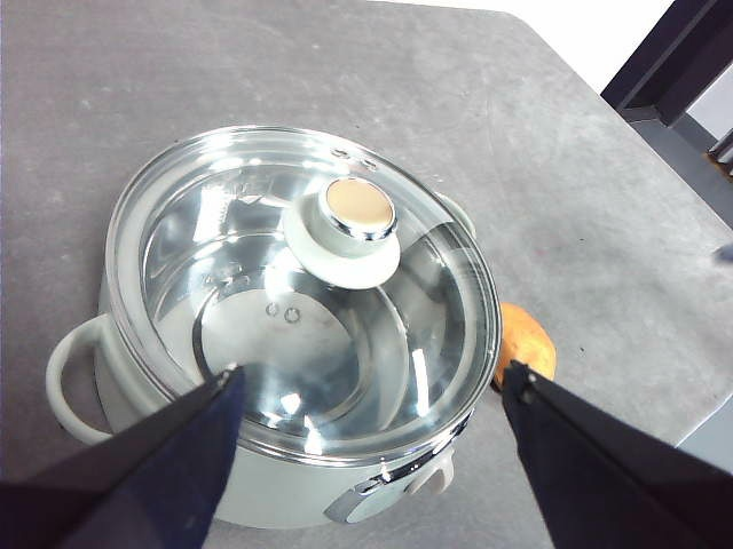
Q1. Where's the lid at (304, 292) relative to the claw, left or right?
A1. Left.

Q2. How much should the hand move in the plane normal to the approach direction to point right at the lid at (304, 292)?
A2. 5.9 centimetres to the left, 9.3 centimetres down.

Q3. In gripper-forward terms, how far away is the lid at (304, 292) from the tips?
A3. 28.5 centimetres.

